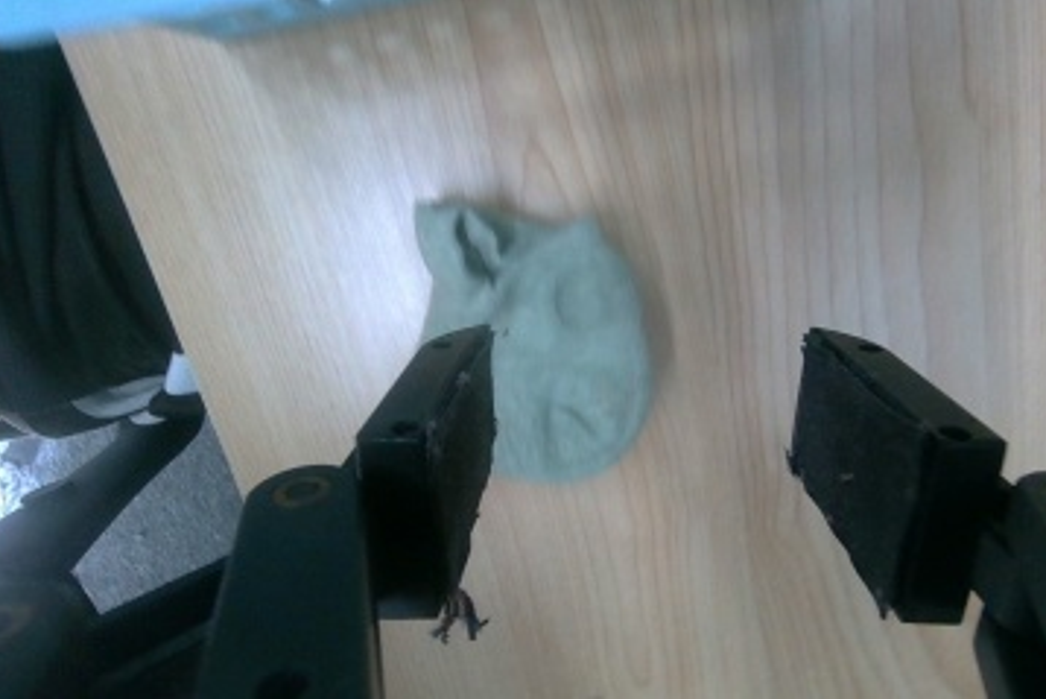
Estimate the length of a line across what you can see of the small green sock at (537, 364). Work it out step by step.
True span ≈ 8.0 cm
Edge pixels: (530, 216), (544, 482)
Apparent span = √((544 - 530)² + (482 - 216)²) = 266 px
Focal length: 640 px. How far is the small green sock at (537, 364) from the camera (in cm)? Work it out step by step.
Depth = focal length · true span / apparent span = 640 · 8.0 / 266 = 19.2 cm
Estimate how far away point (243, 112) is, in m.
0.185
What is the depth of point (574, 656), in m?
0.242
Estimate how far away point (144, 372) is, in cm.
28.9
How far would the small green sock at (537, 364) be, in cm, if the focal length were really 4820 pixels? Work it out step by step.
Depth = focal length · true span / apparent span = 4820 · 8.0 / 266 = 145.0 cm
